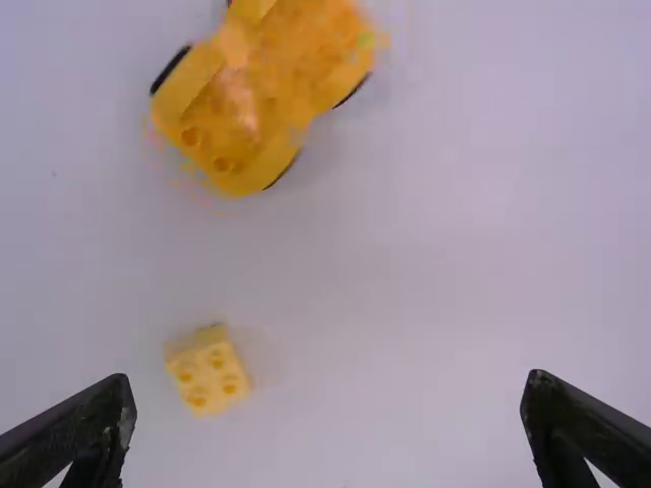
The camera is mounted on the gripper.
Prompt: What about the pale-yellow studded plastic block, within 0.05 metres of the jaw tips?
Response: nope

